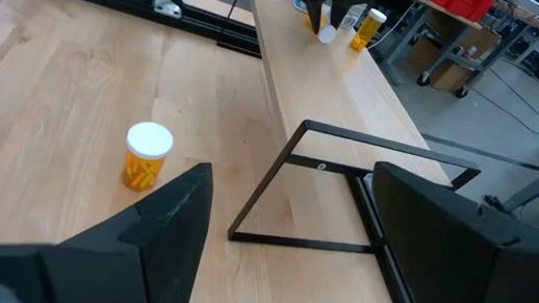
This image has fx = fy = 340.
[request] Tell me whether the jaws would still fall short of the held bottle at (326, 29) once pushed 20 cm along their axis. Answer yes or no.
[reply] Yes
[request] You're looking through the wrist camera. How would you move to aim straight at the held bottle at (326, 29), in cm? Number only. Use signs: + is left and down.
[reply] (-8.3, -0.5)
